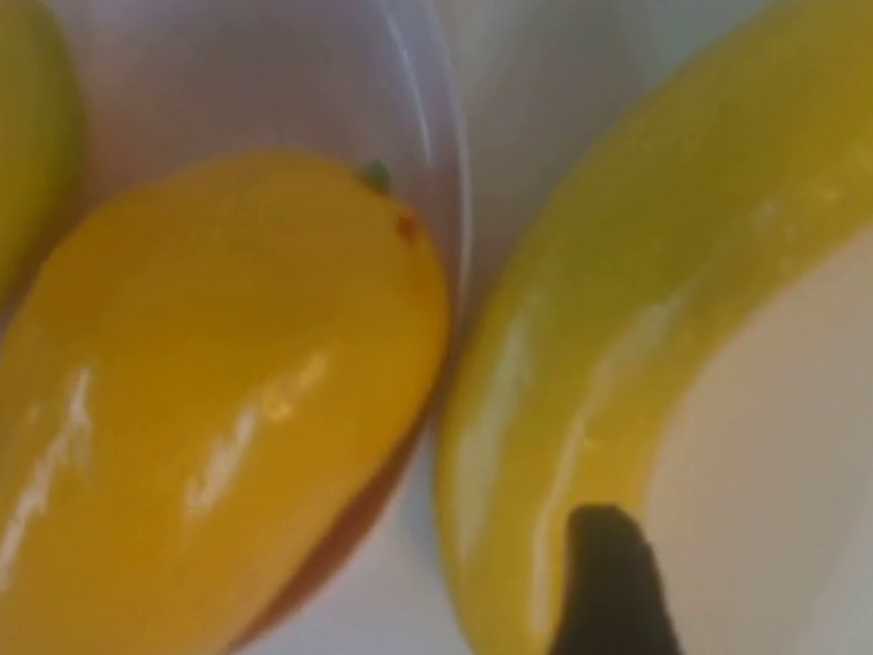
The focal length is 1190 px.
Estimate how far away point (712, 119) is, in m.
0.190
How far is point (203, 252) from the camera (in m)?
0.205
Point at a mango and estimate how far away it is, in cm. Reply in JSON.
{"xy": [219, 360], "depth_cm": 19.8}
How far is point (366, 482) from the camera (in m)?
0.228
